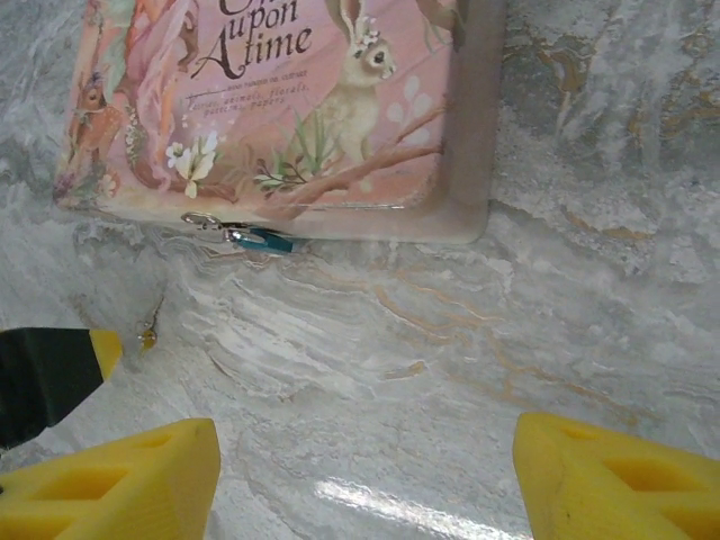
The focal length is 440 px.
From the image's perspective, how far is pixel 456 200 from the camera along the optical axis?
0.550 feet

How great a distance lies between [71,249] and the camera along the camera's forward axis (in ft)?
1.323

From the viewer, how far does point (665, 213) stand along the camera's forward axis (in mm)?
188

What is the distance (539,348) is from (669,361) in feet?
0.165

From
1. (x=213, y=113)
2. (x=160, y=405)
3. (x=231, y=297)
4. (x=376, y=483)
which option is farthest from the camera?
(x=160, y=405)

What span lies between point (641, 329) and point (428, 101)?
0.427 feet

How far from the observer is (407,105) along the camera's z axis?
0.153m

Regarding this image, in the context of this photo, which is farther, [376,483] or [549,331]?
[376,483]

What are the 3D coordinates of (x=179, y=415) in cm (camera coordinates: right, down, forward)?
(-13.1, 10.5, 31.2)

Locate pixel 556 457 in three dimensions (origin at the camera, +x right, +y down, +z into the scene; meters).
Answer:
(0.034, 0.033, 0.076)

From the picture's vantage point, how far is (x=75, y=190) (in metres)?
0.250

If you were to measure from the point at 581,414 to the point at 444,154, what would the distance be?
0.130m

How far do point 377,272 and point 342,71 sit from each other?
0.372 ft

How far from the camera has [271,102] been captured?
0.188 meters

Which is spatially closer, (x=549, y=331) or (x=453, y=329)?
(x=549, y=331)

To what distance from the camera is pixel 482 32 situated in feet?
0.602

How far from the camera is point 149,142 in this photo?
0.741 ft

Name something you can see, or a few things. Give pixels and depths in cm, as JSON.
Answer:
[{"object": "flat pink box", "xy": [282, 101], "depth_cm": 18.5}, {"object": "small blue padlock", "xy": [257, 236], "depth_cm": 23.6}]
